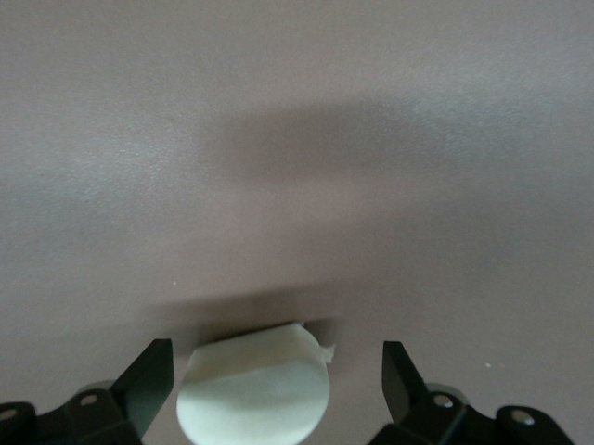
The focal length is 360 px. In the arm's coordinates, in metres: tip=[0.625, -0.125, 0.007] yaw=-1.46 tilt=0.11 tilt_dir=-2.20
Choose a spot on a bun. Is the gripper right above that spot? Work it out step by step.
Bun: pixel (255, 394)
Where the gripper would land: (277, 362)
Offset right in the picture ≈ -0.009 m
Offset up in the picture ≈ -0.001 m
Picture right, in the arm's axes = (cos(yaw), sin(yaw)) = (cos(-1.46), sin(-1.46)) = (0.111, -0.994)
Picture up, in the arm's axes = (-sin(yaw), cos(yaw)) = (0.994, 0.111)
Move = offset right * picture right + offset up * picture up = -0.009 * (0.111, -0.994) + (-0.001) * (0.994, 0.111) = (-0.002, 0.009) m
New position = tip + move = (0.625, -0.125) + (-0.002, 0.009) = (0.623, -0.116) m
Distance to move = sqrt((-0.002)^2 + 0.009^2) = 0.009 m
Lined up (within 0.02 m)? 0.009 < 0.02, so yes
